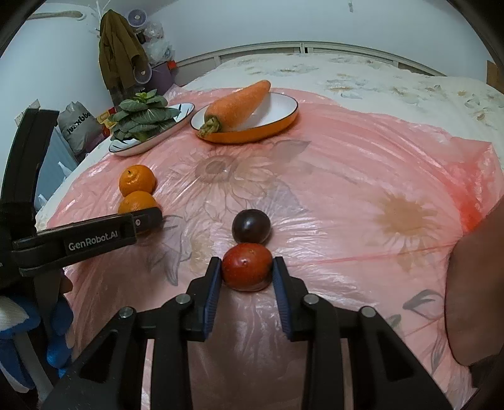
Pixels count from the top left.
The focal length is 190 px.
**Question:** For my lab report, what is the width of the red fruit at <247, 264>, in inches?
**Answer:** About 1.1 in, judging by the image.

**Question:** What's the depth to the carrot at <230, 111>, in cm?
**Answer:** About 22.8 cm from the camera.

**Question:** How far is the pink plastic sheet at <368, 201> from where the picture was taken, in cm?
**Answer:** Its depth is about 14.3 cm.

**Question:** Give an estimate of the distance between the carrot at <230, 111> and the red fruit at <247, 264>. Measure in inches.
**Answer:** Approximately 8.0 in.

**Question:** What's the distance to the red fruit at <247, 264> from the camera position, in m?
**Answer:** Depth: 0.105 m.

